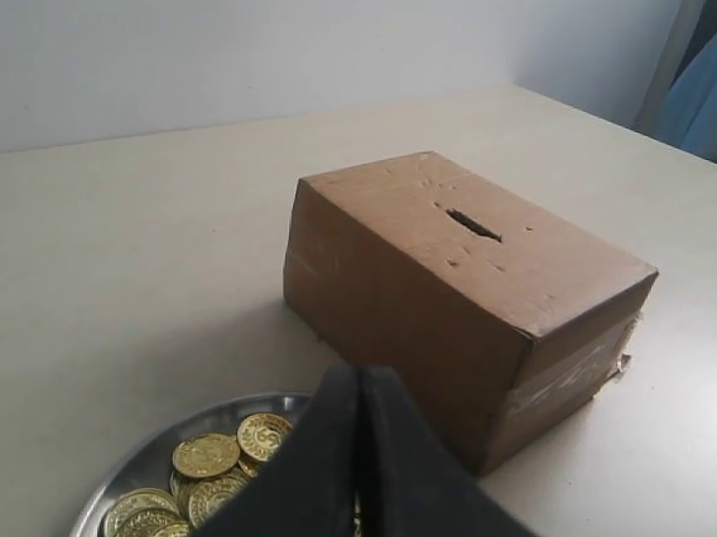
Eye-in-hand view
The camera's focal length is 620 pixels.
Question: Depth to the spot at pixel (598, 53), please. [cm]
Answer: around 117.7 cm

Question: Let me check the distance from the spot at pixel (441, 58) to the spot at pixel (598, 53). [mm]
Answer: around 427 mm

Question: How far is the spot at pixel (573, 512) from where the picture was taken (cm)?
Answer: around 34.9 cm

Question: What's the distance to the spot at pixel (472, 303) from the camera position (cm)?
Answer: around 31.7 cm

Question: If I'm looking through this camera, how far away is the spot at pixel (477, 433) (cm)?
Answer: around 34.0 cm

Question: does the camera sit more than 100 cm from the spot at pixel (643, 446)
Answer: no

